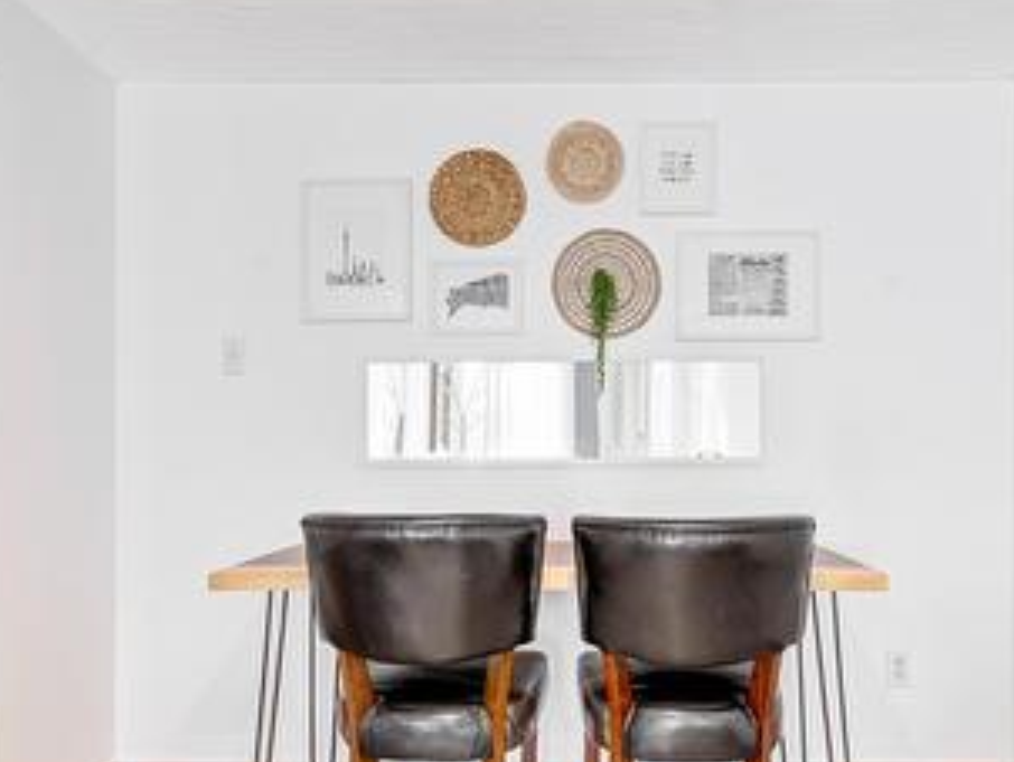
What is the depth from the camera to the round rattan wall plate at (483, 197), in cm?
266.4
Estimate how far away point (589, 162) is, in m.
2.66
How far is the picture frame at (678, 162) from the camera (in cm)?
266.2
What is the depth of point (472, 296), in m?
2.67
